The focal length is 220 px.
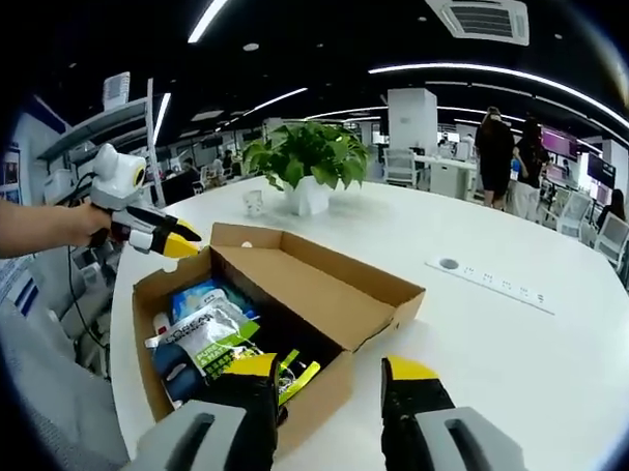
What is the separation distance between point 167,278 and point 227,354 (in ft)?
0.651

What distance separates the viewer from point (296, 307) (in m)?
0.192

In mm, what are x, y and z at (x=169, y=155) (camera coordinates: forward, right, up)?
(5000, -4181, 2378)

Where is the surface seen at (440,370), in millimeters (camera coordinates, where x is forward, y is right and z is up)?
(182, 142, -150)

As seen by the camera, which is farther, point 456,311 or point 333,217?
point 333,217

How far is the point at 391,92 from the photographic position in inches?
174.70

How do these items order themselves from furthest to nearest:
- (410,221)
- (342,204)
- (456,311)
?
(342,204) → (410,221) → (456,311)

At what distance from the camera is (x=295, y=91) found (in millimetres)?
4561

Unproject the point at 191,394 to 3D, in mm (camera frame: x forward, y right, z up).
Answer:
(125, -107, -129)

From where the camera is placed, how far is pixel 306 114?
5.828 meters

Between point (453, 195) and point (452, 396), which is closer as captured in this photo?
point (452, 396)

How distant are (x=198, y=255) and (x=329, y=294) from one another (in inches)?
8.67

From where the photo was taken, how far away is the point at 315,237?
1.761ft

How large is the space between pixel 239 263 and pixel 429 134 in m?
5.652

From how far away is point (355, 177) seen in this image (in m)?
0.600

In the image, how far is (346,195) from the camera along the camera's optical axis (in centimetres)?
91.1

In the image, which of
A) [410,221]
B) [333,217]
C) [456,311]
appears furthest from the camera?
[333,217]

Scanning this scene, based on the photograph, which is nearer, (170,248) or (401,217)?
(170,248)

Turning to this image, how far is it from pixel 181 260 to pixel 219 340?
0.178 m

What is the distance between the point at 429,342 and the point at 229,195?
4.033ft

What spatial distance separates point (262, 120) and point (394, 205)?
656.7cm

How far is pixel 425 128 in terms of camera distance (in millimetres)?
4307

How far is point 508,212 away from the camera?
72.24 inches
